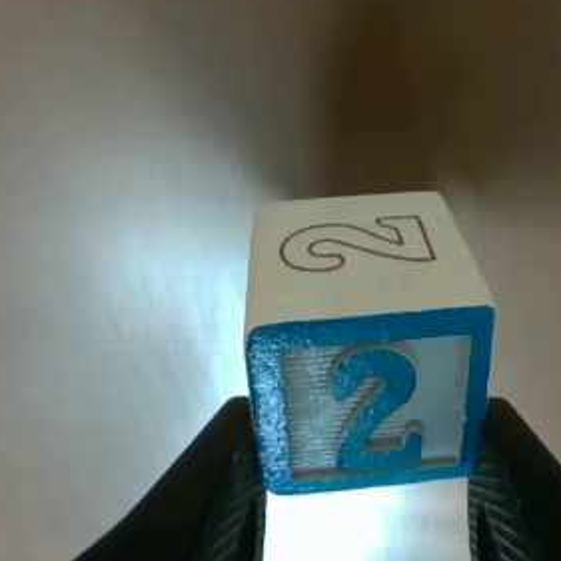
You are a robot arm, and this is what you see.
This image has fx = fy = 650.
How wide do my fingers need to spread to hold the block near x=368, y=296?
2.9 centimeters

